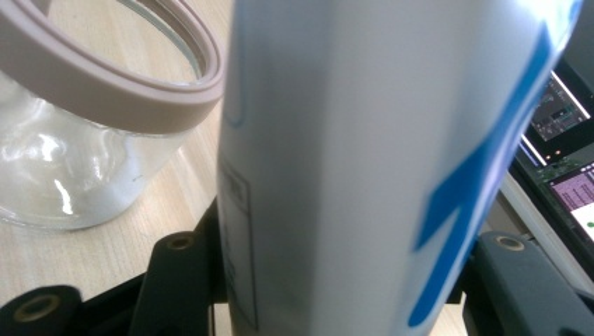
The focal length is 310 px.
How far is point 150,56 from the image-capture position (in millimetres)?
239

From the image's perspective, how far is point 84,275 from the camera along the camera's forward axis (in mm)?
129

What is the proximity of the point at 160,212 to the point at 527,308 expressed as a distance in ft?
0.544

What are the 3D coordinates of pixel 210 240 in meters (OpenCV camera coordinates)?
(-0.022, 0.019, 0.079)

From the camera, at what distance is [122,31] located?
0.232m

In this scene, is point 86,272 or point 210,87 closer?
point 210,87

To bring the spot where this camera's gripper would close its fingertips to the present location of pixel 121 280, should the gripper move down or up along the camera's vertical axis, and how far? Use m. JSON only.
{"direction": "down", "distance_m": 0.045}

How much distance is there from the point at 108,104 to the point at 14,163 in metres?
0.091

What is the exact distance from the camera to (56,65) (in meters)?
0.072

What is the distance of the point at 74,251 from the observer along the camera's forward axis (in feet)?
0.432

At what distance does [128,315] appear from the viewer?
65 mm

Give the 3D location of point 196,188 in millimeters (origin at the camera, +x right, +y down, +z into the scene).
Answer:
(-65, 13, 198)

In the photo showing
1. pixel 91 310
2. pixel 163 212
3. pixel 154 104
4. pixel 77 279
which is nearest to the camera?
pixel 91 310

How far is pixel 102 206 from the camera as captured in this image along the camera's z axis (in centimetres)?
14.6

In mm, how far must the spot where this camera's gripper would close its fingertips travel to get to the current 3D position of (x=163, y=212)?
104

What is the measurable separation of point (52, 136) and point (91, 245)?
0.056 metres

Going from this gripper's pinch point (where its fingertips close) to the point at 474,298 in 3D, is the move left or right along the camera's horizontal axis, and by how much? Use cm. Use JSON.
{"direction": "right", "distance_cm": 3.2}

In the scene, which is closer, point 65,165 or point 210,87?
point 210,87

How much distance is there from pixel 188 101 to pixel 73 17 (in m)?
0.181

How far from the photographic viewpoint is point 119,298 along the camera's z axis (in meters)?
0.066

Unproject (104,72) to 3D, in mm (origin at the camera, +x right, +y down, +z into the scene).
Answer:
(-49, -25, 77)

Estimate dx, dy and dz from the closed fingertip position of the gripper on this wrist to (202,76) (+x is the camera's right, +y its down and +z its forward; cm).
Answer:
(-4.5, -4.2, 0.6)

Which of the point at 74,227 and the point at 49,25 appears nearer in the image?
the point at 49,25

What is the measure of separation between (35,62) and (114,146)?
0.080m

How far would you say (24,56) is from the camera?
7.2cm

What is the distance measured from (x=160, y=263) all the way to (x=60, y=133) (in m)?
0.120

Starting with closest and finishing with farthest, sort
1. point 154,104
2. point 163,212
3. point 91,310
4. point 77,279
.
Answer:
1. point 91,310
2. point 154,104
3. point 77,279
4. point 163,212
